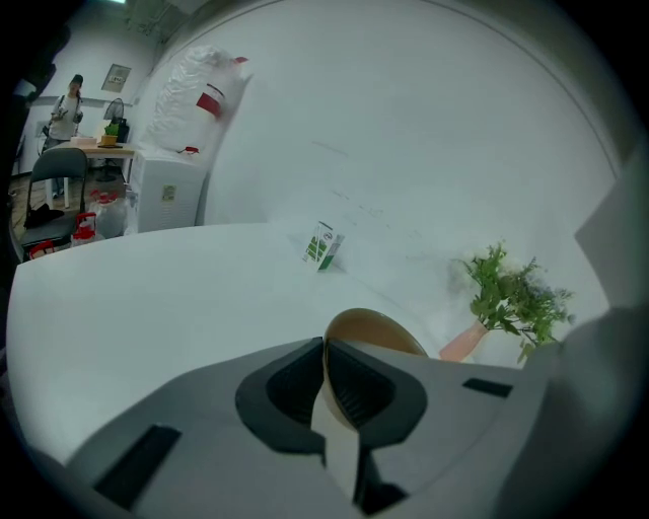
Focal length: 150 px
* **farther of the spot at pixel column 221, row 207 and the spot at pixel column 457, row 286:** the spot at pixel column 221, row 207
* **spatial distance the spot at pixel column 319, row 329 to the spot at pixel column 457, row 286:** 43 centimetres
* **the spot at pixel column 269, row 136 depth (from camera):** 43 centimetres
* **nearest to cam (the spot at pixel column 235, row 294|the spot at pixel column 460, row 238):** the spot at pixel column 235, row 294
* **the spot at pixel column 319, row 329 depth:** 22 centimetres
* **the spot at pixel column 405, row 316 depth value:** 40 centimetres
